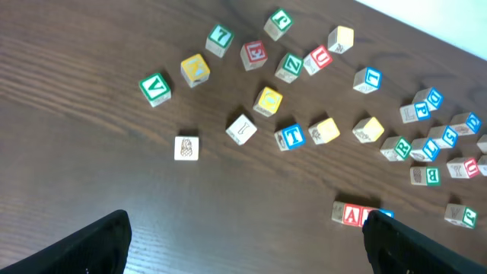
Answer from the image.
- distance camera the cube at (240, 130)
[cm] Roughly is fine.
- 34 cm
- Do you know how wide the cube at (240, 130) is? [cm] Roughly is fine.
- 4 cm
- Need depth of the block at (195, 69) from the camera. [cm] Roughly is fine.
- 34 cm
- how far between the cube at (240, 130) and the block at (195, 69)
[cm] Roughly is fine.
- 10 cm
